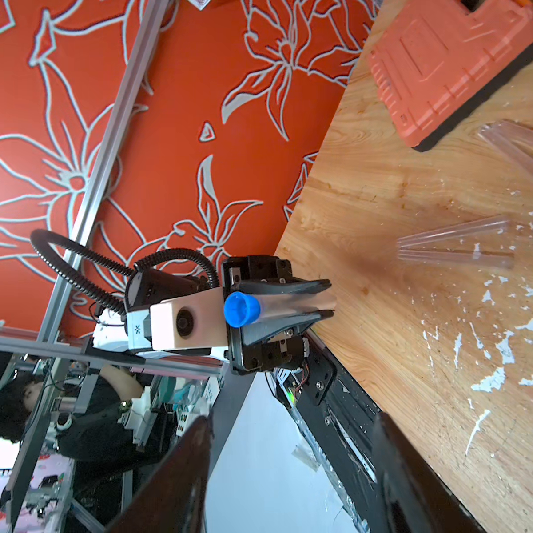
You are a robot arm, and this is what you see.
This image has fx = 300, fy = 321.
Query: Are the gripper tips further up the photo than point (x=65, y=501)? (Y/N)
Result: Y
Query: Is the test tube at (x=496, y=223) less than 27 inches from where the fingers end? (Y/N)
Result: Y
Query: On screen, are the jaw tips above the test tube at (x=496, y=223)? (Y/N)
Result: N
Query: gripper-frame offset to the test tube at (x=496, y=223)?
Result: right 9.2 inches, down 1.2 inches, forward 10.5 inches
